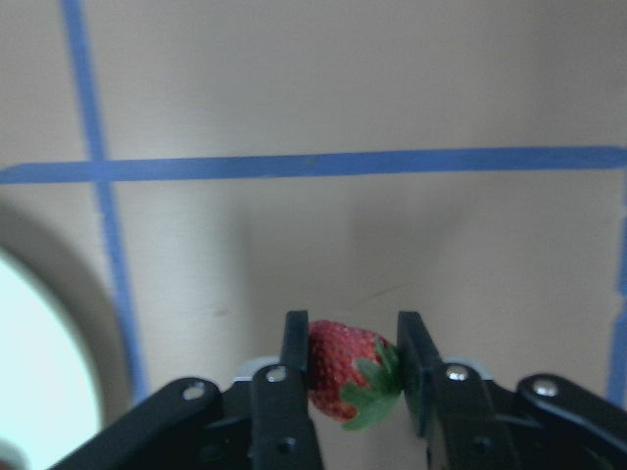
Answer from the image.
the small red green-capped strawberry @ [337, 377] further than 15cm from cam No
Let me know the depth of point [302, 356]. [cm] 12.0cm
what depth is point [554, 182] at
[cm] 19.5cm
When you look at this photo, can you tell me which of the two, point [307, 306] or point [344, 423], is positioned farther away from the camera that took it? Point [307, 306]
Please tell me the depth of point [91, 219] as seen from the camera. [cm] 22.0cm
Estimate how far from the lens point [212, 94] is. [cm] 20.0cm
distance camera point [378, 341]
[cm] 13.5cm
